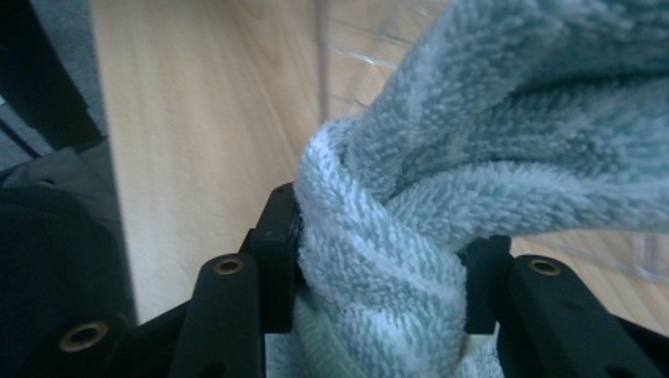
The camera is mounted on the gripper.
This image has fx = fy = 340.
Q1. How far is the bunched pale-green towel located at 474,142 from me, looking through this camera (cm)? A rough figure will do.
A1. The depth is 6 cm.

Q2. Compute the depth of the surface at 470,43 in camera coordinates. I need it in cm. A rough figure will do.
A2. It's 5 cm away.

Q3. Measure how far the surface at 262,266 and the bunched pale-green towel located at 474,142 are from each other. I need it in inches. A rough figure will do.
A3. Estimated: 2 in.

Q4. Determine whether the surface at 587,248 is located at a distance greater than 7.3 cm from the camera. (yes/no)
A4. yes

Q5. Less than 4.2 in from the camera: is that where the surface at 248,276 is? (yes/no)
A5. yes

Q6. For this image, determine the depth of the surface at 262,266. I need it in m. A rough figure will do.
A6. That's 0.07 m.

